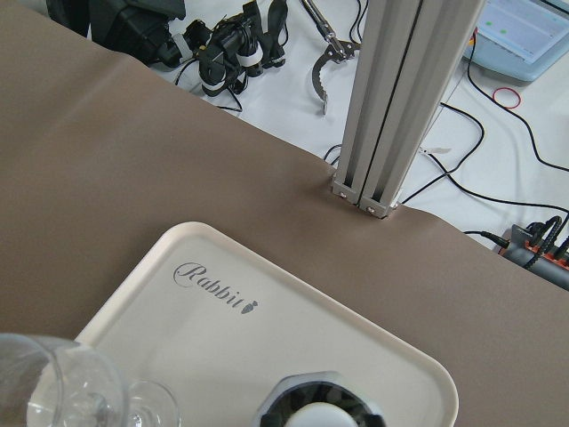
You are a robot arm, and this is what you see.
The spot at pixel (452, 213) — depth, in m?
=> 0.549 m, roughly.
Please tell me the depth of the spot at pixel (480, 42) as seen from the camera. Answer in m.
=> 0.662 m or so.
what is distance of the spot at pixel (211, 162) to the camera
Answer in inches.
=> 18.4 in.
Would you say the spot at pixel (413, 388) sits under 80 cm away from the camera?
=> yes
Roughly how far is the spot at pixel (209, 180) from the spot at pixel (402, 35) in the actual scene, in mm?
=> Looks like 266 mm.
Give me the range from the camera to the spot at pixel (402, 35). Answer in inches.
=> That's 10.0 in.
